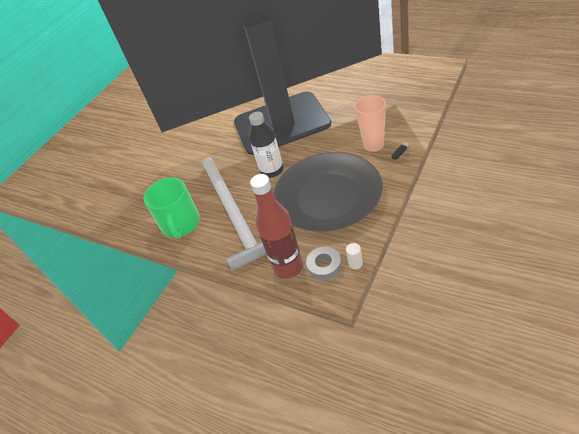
Query: Compared with the cylinder near [354, 256], is the hammer near [236, 219] closer to the camera?
(a) Yes
(b) No
Result: (b) No
Query: Compared with the bottle near [276, 230], is the mug near [174, 213] closer to the camera?
(a) No
(b) Yes
Result: (a) No
Query: Compared with pixel [229, 83], is pixel [134, 93] closer to the camera?
(a) Yes
(b) No
Result: (b) No
